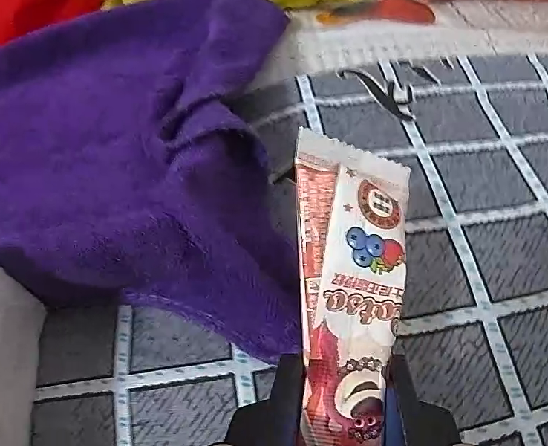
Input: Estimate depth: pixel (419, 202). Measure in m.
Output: 0.166
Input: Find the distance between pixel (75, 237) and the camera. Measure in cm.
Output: 13.6
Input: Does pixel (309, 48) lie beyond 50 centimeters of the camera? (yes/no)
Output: No.
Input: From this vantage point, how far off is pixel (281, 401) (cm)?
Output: 9.6
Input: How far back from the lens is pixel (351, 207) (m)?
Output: 0.116
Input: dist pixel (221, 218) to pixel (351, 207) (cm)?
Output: 4.2
